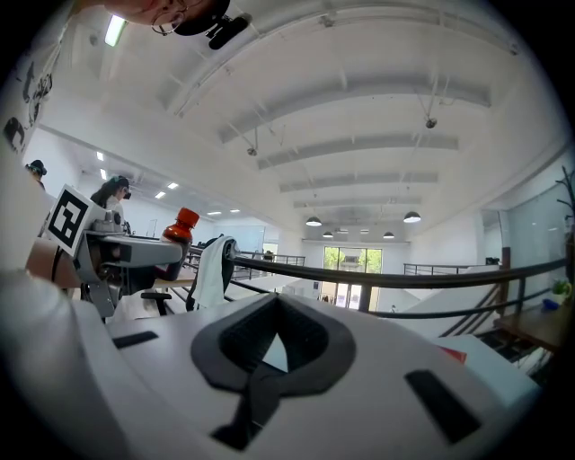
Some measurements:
Q: What is the distance between the camera and pixel (241,202)?
A: 12.1 ft
Q: What is the distance between the camera and pixel (326,115)?
A: 7.4 ft
Q: What is the distance between the camera and pixel (276,238)?
A: 19.4 ft
Q: What is the distance between the camera and pixel (379,139)?
A: 8.3 ft
